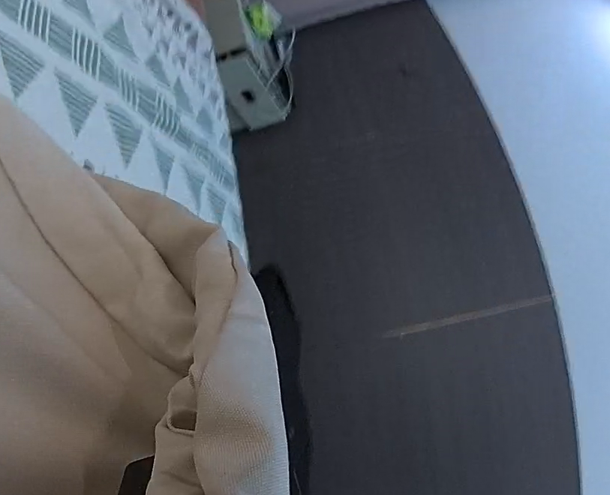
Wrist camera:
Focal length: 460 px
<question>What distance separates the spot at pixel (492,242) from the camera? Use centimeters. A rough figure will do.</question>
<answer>149</answer>
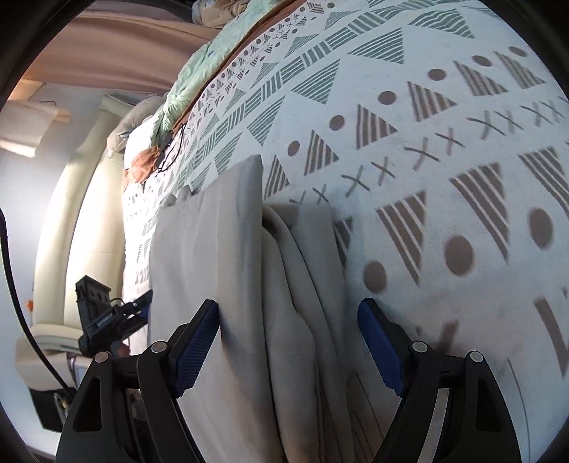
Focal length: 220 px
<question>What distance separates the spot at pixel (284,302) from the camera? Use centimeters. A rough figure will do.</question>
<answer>10</answer>
